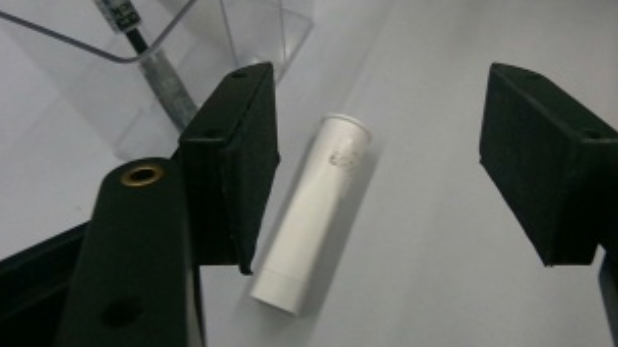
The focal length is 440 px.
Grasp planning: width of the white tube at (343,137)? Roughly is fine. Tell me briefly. 19 mm or so.
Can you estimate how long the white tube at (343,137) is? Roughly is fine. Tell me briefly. Best guess, 87 mm.
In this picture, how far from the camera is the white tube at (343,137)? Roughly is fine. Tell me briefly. About 205 mm.
